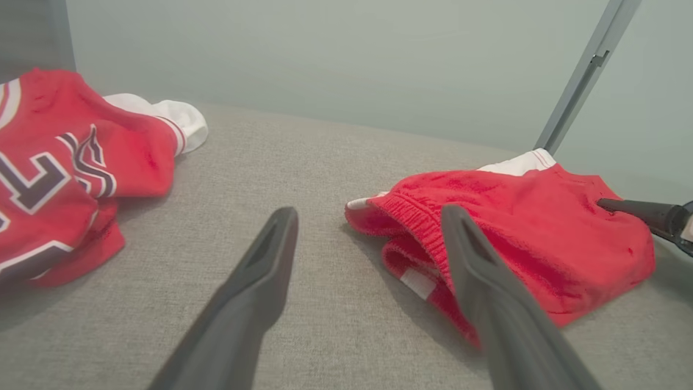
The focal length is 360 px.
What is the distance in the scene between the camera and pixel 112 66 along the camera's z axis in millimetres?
656

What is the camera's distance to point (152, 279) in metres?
0.199

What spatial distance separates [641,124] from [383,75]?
0.624m

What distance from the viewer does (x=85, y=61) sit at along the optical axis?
64.8 cm

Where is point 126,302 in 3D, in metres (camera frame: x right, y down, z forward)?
(-0.109, 0.054, 0.186)

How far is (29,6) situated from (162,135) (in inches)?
90.66

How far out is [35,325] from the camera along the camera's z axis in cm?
17.0

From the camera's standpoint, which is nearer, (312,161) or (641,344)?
(641,344)

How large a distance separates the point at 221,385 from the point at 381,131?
40.1cm

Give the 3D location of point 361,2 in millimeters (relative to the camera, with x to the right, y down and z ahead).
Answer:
(26, -334, 620)

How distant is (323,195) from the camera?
0.287 m

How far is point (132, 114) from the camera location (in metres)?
0.279

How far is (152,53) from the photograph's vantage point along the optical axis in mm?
647

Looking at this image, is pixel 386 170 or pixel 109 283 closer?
pixel 109 283

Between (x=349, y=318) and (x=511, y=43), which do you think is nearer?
(x=349, y=318)

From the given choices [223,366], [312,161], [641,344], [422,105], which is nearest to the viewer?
[223,366]

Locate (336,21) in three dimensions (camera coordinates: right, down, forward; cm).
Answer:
(-1.7, -30.6, 63.6)

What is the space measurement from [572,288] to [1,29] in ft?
7.192

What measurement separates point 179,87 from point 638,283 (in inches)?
28.75

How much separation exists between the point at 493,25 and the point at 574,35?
0.575 ft

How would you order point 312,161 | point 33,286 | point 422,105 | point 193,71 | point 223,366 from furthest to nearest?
point 422,105, point 193,71, point 312,161, point 33,286, point 223,366

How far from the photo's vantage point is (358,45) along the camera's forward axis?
0.662 metres

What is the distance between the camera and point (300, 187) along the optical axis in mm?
290
